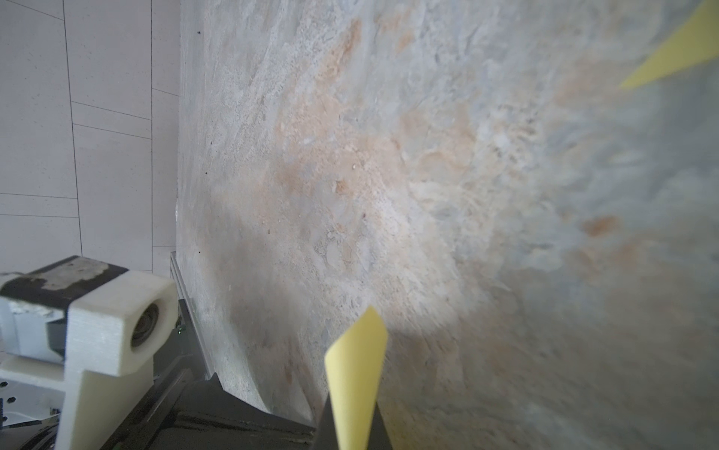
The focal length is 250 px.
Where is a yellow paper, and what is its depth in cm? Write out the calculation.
Location: (365, 358)
Edge pixels: (326, 372), (379, 382)
Size in pixels = sqrt((379 - 326)**2 + (382 - 372)**2) = 54 px
True size ~ 1.7 cm
Distance = focal length * true size / size in pixels = 250 * 1.7 / 54 = 7.9 cm
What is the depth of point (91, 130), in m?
0.52
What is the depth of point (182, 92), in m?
0.49
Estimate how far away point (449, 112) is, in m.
0.08
